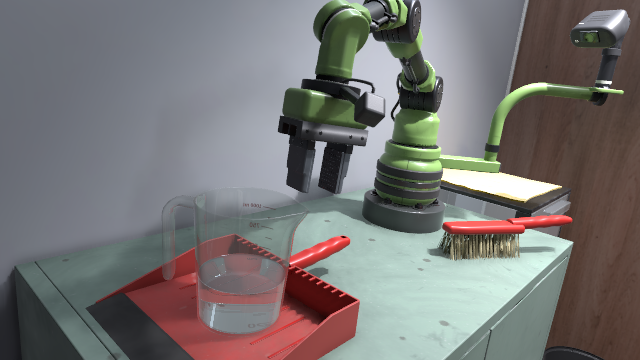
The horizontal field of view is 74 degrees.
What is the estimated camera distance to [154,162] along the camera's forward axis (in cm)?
70.7

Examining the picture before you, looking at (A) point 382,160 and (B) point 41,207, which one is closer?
(B) point 41,207

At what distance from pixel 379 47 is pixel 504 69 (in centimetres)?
86.2

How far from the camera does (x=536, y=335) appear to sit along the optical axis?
872 millimetres

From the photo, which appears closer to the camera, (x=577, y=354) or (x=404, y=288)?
(x=404, y=288)

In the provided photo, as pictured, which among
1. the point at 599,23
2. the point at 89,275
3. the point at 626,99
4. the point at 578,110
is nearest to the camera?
the point at 89,275

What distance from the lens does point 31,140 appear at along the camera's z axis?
571 millimetres

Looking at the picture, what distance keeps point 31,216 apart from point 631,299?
1.86 meters

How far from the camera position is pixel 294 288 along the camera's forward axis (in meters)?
0.57

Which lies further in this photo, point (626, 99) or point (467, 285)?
point (626, 99)

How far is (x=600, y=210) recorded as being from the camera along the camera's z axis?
1.60m

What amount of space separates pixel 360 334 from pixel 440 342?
0.320 feet

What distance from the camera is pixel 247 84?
80.6cm

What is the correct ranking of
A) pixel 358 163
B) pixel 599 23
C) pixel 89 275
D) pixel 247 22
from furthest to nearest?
pixel 358 163 → pixel 599 23 → pixel 247 22 → pixel 89 275

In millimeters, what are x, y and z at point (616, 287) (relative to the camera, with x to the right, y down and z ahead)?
(1106, 401, 1597)

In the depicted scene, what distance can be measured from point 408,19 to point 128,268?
0.54m

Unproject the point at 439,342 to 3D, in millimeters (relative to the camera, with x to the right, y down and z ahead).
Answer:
(145, 197, 518)

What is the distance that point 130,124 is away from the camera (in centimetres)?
66.3

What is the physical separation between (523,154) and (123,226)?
1586 millimetres

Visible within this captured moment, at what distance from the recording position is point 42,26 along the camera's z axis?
54.9 cm

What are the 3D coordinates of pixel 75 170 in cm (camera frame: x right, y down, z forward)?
(-35.5, -1.4, 62.1)

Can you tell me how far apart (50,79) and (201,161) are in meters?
0.27

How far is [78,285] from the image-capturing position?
559 millimetres
